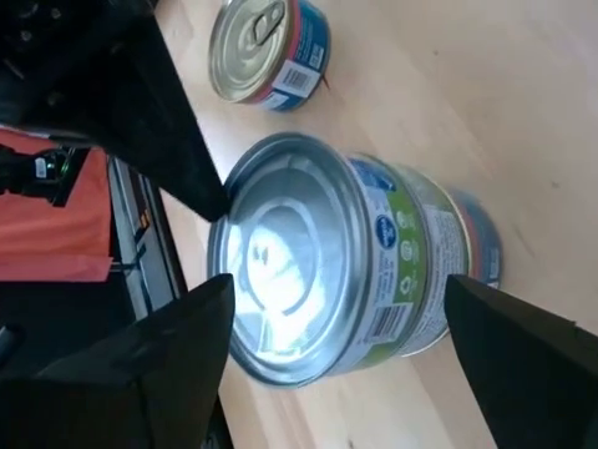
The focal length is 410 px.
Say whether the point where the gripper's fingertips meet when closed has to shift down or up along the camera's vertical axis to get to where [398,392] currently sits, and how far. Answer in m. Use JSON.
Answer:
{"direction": "down", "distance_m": 0.073}

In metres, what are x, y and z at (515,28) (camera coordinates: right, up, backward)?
(0.100, 0.091, -0.185)

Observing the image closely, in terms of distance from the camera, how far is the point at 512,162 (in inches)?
7.20

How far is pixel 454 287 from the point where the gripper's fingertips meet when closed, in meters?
0.030

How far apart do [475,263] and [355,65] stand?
152 mm

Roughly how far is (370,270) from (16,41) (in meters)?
0.124

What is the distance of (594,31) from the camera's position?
0.532ft

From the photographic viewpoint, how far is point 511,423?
0.083m

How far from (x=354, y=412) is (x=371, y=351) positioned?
0.448 ft

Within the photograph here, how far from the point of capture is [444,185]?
207 mm

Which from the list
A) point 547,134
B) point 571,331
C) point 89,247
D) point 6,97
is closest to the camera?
point 571,331

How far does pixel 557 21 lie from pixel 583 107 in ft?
0.134

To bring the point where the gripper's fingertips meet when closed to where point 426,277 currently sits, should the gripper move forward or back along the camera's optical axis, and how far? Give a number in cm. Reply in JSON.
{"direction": "forward", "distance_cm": 2.5}

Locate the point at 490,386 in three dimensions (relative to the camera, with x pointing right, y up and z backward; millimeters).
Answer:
(43, -36, -91)

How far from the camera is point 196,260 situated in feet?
1.263

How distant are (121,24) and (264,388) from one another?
0.847 feet

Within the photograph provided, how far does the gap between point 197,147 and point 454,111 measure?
0.132m

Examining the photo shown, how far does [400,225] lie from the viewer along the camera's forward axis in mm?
127

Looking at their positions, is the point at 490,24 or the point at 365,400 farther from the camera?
the point at 365,400

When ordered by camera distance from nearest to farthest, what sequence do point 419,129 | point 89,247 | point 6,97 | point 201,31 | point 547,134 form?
point 6,97 → point 547,134 → point 419,129 → point 201,31 → point 89,247

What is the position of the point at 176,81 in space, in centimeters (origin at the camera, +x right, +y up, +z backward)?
(-4.3, 5.0, -14.2)

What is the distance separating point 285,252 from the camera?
13.6 centimetres

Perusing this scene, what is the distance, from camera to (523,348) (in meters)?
0.077

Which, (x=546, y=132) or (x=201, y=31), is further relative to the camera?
(x=201, y=31)

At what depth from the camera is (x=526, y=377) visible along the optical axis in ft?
0.251

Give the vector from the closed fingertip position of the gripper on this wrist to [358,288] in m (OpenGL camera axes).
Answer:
(0.004, 0.001, -0.002)

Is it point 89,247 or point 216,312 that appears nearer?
point 216,312
